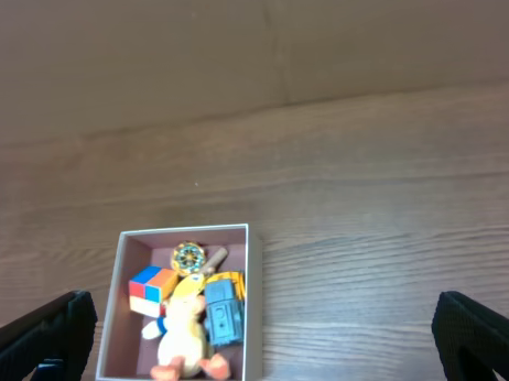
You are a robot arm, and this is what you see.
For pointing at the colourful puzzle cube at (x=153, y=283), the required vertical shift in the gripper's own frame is down.
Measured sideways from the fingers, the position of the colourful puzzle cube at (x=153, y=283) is 0.150 meters to the left.
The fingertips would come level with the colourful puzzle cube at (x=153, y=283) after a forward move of 0.323 meters.
